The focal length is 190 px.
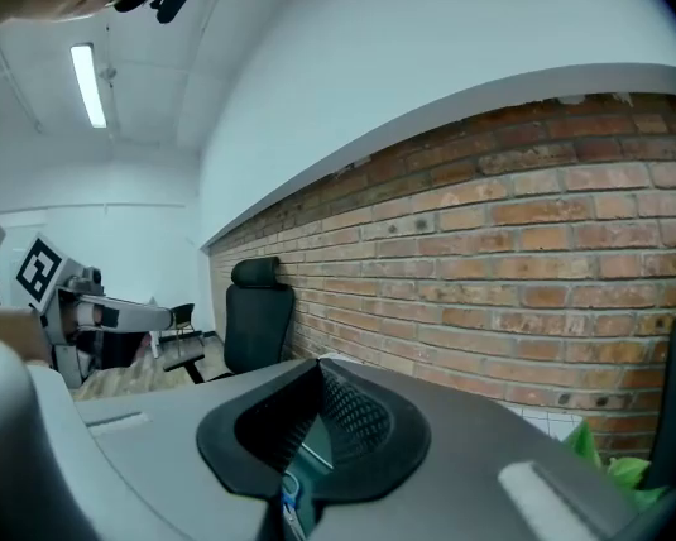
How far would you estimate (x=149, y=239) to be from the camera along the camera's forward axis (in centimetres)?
194.4

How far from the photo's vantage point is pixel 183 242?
7.608 ft

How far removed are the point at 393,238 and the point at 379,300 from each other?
0.624ft

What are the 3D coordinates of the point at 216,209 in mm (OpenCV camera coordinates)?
(-1062, -545, 1438)

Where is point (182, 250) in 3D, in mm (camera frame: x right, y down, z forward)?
(-2316, -290, 2311)

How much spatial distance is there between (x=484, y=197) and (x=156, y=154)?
12.492 ft

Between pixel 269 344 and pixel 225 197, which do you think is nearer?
pixel 269 344

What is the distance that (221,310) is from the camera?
6.786 ft

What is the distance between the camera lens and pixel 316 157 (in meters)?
0.53

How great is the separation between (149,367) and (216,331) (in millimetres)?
1139

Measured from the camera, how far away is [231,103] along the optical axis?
1.19m

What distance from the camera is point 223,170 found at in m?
1.30

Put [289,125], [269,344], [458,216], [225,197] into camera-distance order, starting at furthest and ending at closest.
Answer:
[225,197]
[269,344]
[289,125]
[458,216]

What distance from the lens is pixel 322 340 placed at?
0.78 metres

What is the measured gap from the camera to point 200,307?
8.163 feet

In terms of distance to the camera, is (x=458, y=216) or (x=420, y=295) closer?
(x=458, y=216)

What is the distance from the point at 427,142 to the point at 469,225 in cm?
24.3

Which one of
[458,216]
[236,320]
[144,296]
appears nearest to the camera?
[458,216]

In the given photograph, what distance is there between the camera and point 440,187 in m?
0.43

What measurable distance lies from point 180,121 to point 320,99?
2.74 m

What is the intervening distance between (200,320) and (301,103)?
311.6 cm

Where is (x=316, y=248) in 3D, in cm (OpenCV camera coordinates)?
(-8.6, -9.0, 76.3)

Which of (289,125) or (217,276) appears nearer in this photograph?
(289,125)
